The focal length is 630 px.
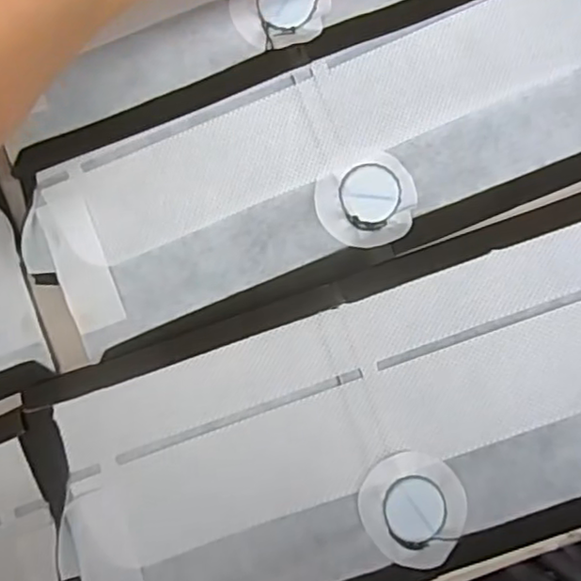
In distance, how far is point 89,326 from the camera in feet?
0.795

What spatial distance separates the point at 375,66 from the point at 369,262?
0.237 ft

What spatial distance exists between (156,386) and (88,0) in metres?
0.133

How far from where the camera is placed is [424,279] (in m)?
0.226

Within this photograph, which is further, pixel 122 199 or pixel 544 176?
pixel 122 199

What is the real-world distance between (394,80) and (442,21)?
0.028m

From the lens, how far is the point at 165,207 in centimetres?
23.7

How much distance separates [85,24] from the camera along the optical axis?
17.0 cm

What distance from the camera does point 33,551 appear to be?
24.9cm

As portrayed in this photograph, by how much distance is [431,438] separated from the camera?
22.7 cm

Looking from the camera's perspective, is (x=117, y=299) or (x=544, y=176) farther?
(x=117, y=299)

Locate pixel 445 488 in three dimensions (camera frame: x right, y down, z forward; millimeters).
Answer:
(55, 68, 227)

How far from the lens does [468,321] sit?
0.224 metres

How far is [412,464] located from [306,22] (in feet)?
0.534

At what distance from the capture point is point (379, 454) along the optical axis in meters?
0.229

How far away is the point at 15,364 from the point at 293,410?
0.338 feet

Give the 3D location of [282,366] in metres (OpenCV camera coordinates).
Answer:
(-0.002, 0.026, 0.232)

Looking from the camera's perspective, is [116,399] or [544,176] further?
[116,399]

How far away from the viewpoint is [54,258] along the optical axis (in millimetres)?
241

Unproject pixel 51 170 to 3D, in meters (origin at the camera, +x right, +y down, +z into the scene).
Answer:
(-0.088, -0.046, 0.240)

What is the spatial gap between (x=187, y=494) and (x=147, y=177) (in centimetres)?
11.6
